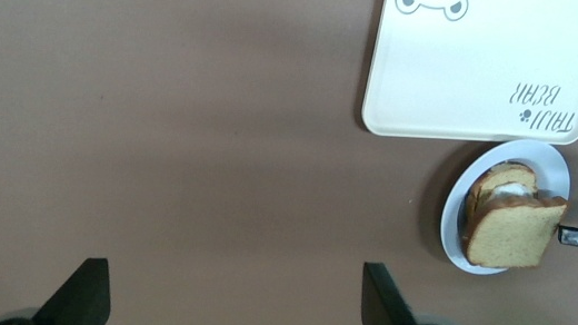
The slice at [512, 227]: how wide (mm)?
around 117 mm
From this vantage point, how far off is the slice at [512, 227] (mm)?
around 591 mm
